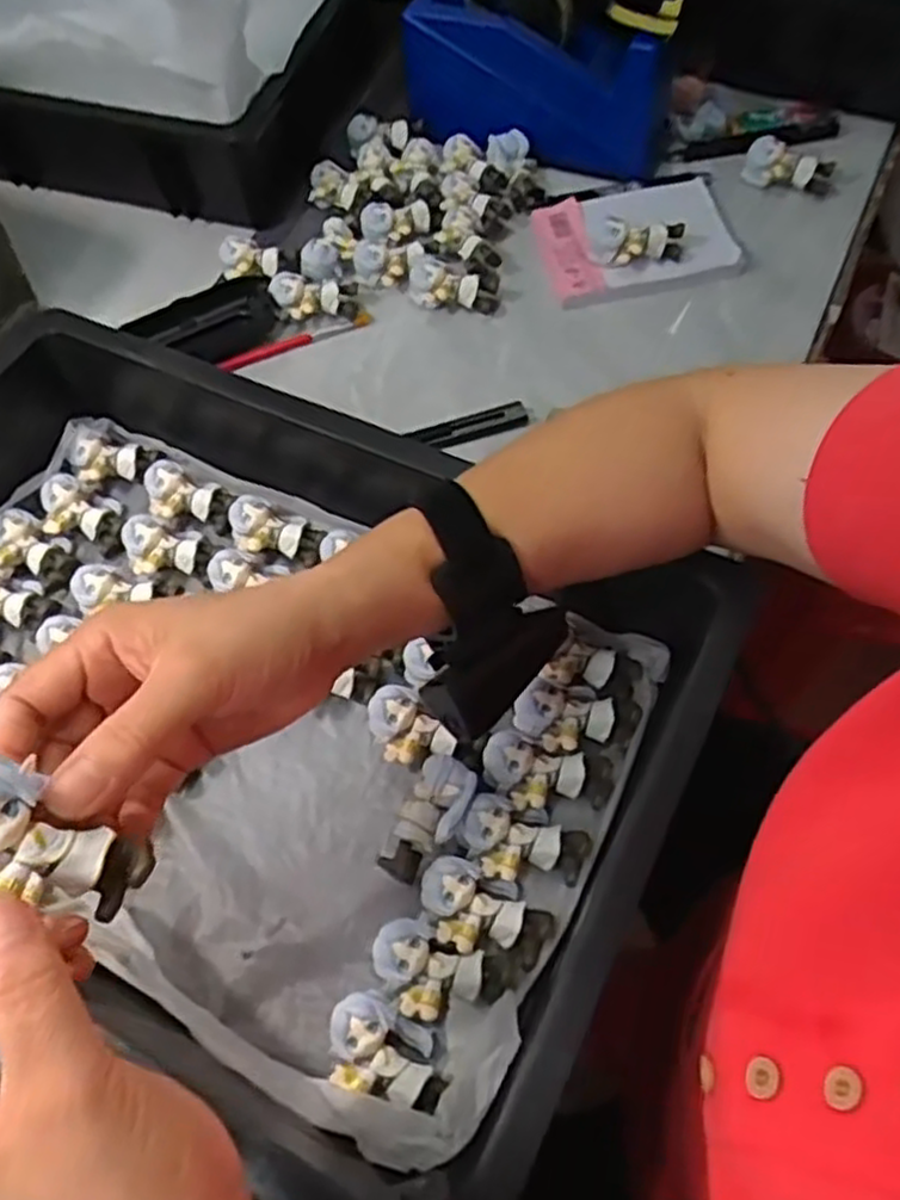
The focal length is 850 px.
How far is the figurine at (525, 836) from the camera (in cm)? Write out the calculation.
Opposite edges: (462, 826), (579, 876)
Actual size ≈ 6.1 cm
Apparent size = √((579 − 462)² + (876 − 826)²) = 127 px
Distance = focal length × actual size ÷ apparent size = 850 × 6.1 ÷ 127 = 40.8 cm
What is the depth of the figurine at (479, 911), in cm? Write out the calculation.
Opposite edges: (429, 865), (542, 945)
Actual size ≈ 6.5 cm
Apparent size = √((542 − 429)² + (945 − 865)²) = 138 px
Distance = focal length × actual size ÷ apparent size = 850 × 6.5 ÷ 138 = 40.0 cm
